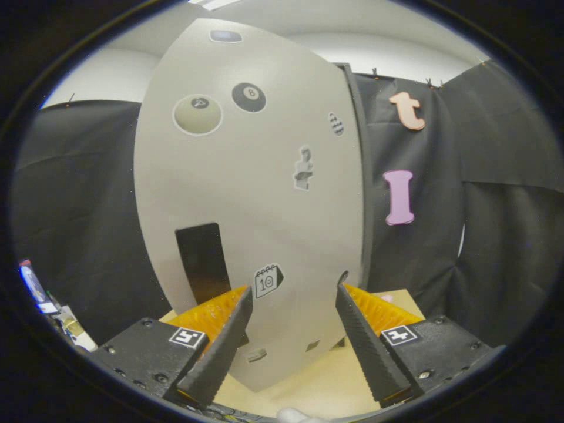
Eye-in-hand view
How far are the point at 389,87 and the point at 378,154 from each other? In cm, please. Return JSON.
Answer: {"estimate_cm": 52.0}
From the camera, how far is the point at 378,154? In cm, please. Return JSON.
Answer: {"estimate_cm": 81.3}
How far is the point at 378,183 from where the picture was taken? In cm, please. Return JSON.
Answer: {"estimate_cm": 83.9}
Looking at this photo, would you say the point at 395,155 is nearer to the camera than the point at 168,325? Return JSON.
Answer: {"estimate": false}
